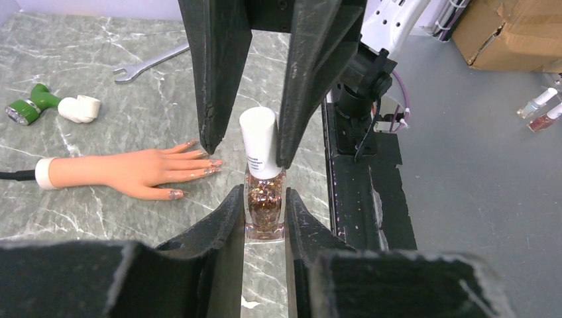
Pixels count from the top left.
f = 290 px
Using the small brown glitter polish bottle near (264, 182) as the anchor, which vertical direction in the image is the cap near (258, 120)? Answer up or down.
Up.

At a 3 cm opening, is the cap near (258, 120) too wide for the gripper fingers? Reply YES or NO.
NO.

